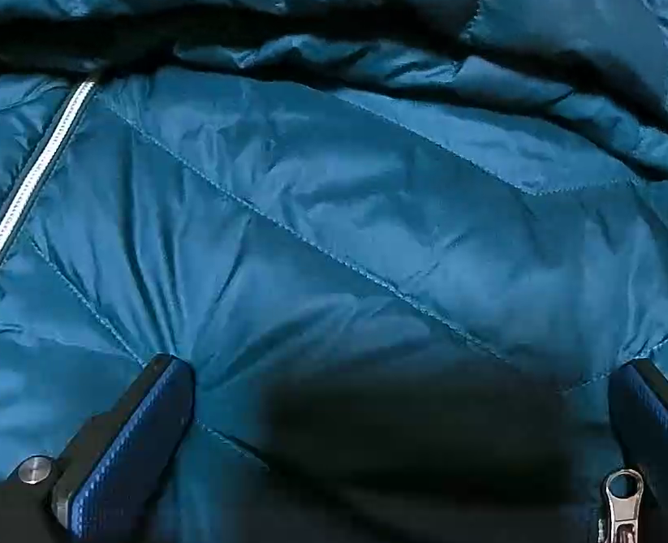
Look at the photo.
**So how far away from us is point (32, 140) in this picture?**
around 5.9 in

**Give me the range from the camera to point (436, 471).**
around 3.7 in

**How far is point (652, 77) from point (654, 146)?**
around 0.9 in

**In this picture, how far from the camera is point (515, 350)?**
around 4.2 in

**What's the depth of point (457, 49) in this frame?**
around 5.2 in

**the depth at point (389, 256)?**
around 4.7 in

